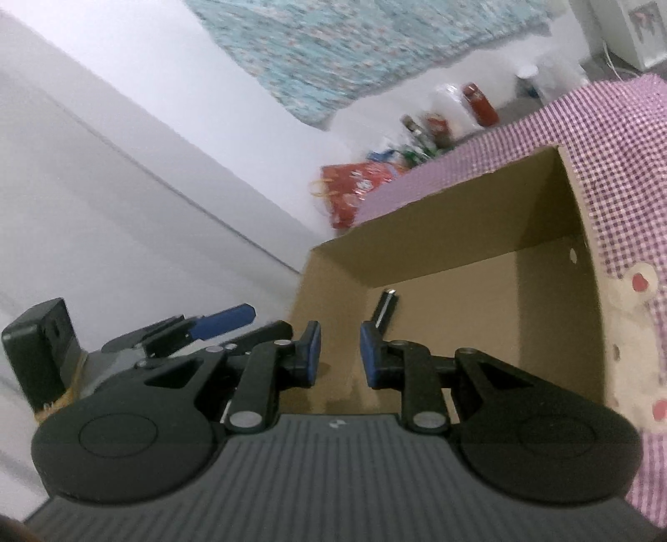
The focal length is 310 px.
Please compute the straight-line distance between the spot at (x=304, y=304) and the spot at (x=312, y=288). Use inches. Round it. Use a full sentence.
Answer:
The spot at (x=304, y=304) and the spot at (x=312, y=288) are 1in apart.
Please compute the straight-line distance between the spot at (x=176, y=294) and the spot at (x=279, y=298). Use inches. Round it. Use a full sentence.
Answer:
The spot at (x=176, y=294) and the spot at (x=279, y=298) are 20in apart.
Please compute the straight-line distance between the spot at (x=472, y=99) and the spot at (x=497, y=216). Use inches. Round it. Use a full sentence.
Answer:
The spot at (x=472, y=99) and the spot at (x=497, y=216) are 43in apart.
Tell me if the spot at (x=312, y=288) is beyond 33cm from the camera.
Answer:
Yes.
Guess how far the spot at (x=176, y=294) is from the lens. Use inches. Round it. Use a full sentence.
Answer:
The distance from the camera to the spot at (x=176, y=294) is 45in.
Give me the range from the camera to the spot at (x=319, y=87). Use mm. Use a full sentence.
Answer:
Measured from the camera, the spot at (x=319, y=87) is 1274mm away.
